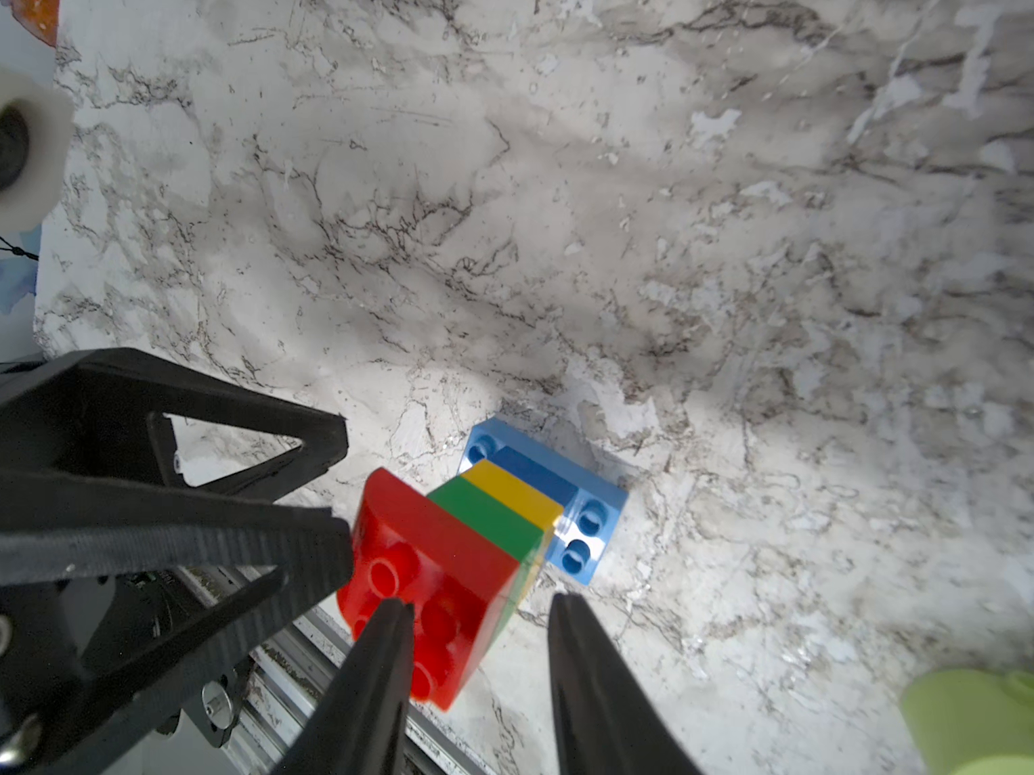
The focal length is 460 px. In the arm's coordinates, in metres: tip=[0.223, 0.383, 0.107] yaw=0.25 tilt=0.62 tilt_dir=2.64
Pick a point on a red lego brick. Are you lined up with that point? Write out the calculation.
Red lego brick: pixel (426, 561)
Going straight down, the gripper lands at: (492, 602)
Gap right in the image ≈ -0.015 m
Gap up in the image ≈ 0.007 m
Image right, in the arm's axes = (cos(yaw), sin(yaw)) = (cos(0.25), sin(0.25)) = (0.969, 0.247)
Image up, in the arm's axes = (-sin(yaw), cos(yaw)) = (-0.247, 0.969)
Move = gap right × image right + gap up × image up = -0.015 × (0.969, 0.247) + 0.007 × (-0.247, 0.969) = (-0.016, 0.003) m
Goal = tip + move = (0.223, 0.383) + (-0.016, 0.003) = (0.207, 0.386) m
Distance to move = √((-0.016)² + 0.003²) = 0.016 m
Lined up (within 0.02 m)? 0.016 < 0.02, so yes
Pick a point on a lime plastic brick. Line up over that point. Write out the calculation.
Lime plastic brick: pixel (991, 724)
Going straight down, the gripper lands at: (492, 602)
Gap right in the image ≈ 0.110 m
Gap up in the image ≈ -0.036 m
Image right, in the arm's axes = (cos(yaw), sin(yaw)) = (cos(0.25), sin(0.25)) = (0.969, 0.247)
Image up, in the arm's axes = (-sin(yaw), cos(yaw)) = (-0.247, 0.969)
Move = gap right × image right + gap up × image up = 0.110 × (0.969, 0.247) + (-0.036) × (-0.247, 0.969) = (0.115, -0.008) m
Goal = tip + move = (0.223, 0.383) + (0.115, -0.008) = (0.338, 0.375) m
Distance to move = √(0.115² + (-0.008)²) = 0.115 m
Lined up before the move (within 0.02 m)? 0.115 ≥ 0.02, so no
